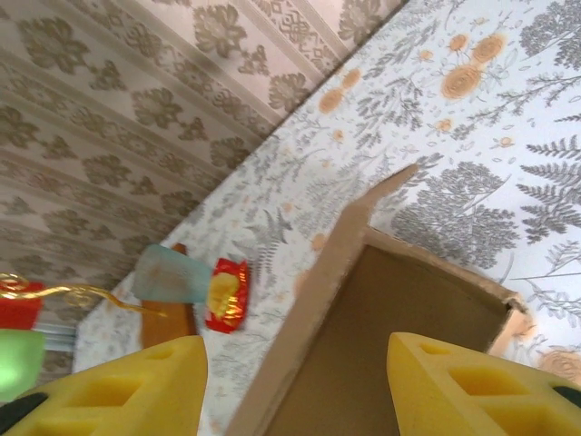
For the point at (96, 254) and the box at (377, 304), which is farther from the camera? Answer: The point at (96, 254)
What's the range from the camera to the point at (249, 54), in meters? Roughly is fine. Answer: 0.48 meters
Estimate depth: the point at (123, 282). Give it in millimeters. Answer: 744 millimeters
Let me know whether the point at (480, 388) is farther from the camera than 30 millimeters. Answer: Yes
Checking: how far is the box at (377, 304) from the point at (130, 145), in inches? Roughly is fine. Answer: 17 inches
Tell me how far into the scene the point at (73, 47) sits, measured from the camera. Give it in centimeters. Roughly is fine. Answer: 42 centimeters
